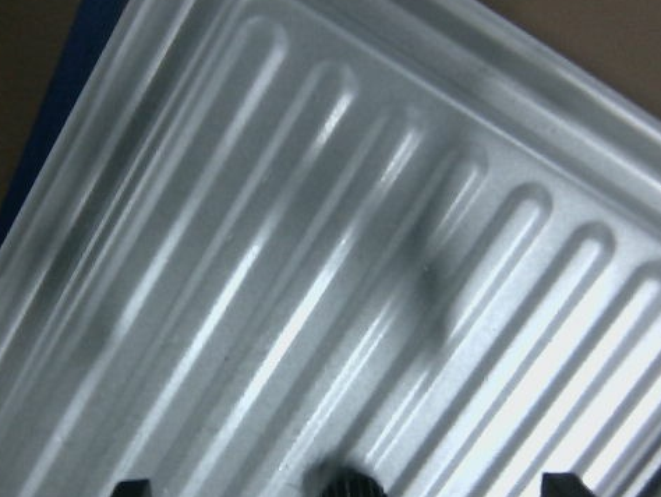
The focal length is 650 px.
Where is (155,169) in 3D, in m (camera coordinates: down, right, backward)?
(-0.021, -0.046, -0.168)

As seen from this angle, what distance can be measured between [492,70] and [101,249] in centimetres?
11.2

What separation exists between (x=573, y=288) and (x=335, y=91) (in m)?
0.084

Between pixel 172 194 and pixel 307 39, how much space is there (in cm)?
5.3

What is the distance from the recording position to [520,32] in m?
0.166

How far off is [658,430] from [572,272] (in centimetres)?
5.5

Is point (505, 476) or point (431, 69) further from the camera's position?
point (505, 476)

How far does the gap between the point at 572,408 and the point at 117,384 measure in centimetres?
12.9

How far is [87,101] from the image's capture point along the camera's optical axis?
0.539ft

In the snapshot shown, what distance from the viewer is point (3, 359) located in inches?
6.93

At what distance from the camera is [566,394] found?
18.7 centimetres

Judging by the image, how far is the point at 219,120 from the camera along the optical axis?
0.167m

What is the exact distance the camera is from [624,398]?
0.619 ft

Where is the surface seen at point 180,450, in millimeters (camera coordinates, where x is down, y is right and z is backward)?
(58, -43, -184)

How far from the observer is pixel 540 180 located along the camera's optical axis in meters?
0.174

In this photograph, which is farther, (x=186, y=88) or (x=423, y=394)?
(x=423, y=394)

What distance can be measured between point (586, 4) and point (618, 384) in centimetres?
10.3

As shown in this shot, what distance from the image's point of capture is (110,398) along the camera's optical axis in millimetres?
180

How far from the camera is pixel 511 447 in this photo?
190 mm

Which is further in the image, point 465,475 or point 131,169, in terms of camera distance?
point 465,475

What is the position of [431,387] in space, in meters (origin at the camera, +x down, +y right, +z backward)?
(0.039, 0.029, -0.185)
